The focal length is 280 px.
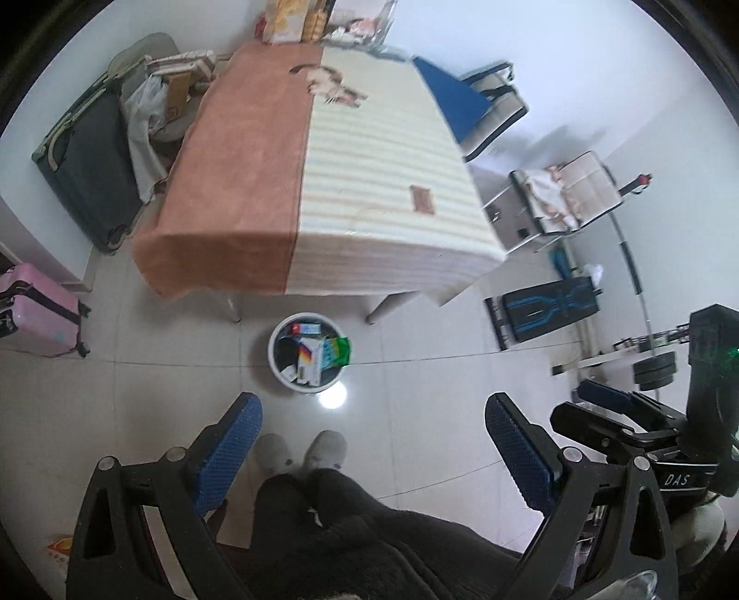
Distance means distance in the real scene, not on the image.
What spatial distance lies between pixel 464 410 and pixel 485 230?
35.11 inches

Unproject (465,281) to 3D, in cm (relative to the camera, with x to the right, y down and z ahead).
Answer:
(22.9, -8.2, 67.8)

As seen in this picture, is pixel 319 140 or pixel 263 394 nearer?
pixel 319 140

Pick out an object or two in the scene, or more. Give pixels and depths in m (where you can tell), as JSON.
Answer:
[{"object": "table", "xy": [369, 184], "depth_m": 0.498}, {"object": "green packet", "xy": [341, 349], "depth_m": 0.803}, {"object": "chair", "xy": [489, 106], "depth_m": 0.952}, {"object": "pink suitcase", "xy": [32, 309]}, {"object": "white round trash bin", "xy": [277, 369], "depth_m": 0.756}, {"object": "bench", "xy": [545, 309], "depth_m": 1.394}]

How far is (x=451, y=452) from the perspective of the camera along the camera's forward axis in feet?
3.65

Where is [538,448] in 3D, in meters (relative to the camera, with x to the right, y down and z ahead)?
(0.052, 0.042, 0.071)

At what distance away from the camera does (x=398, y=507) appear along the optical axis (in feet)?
3.16

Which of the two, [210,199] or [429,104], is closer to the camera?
[210,199]

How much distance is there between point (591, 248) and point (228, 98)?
234.2 cm

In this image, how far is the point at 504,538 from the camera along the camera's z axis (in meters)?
1.05

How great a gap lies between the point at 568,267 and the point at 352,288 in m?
1.90

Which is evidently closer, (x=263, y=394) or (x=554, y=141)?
(x=263, y=394)

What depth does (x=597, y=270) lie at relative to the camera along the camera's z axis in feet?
5.21

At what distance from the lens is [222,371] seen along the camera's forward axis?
910 mm

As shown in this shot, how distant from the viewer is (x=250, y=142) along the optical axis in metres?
0.44

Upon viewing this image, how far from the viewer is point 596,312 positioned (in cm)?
149.5

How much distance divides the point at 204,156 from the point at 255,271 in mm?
254

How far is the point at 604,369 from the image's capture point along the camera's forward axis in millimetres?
1526
